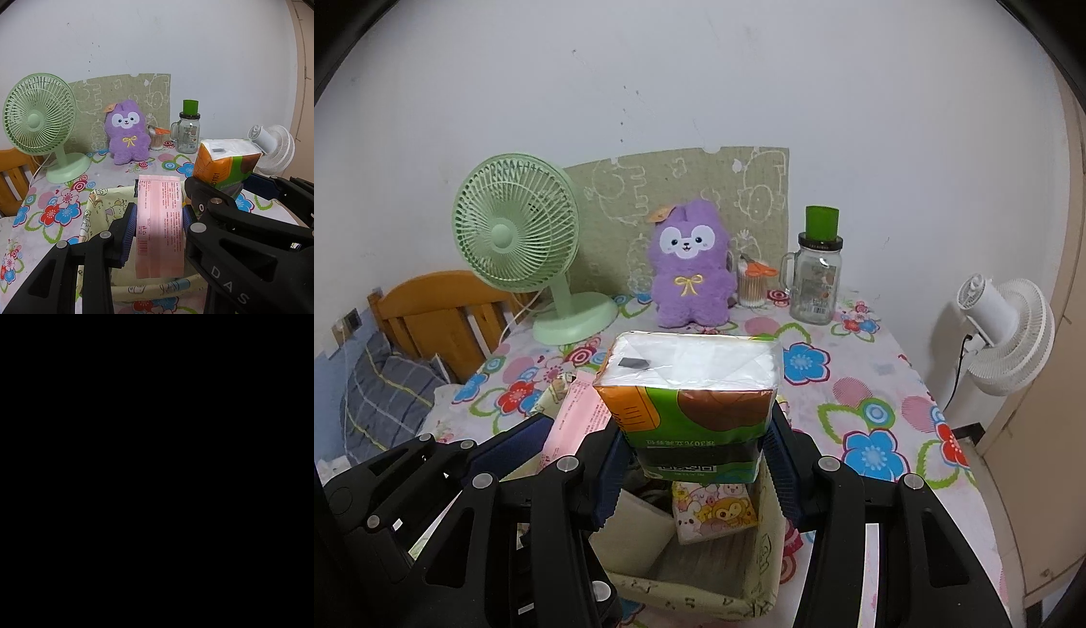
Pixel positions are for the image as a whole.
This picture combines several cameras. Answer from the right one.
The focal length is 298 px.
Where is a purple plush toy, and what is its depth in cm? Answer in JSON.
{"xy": [691, 266], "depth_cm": 45.4}
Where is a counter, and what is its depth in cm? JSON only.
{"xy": [869, 387], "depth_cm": 32.9}
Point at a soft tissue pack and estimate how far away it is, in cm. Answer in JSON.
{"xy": [693, 387], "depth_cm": 7.8}
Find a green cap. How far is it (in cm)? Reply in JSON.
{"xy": [821, 223], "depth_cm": 38.6}
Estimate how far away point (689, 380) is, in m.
0.08
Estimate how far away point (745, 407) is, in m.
0.08
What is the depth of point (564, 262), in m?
0.39
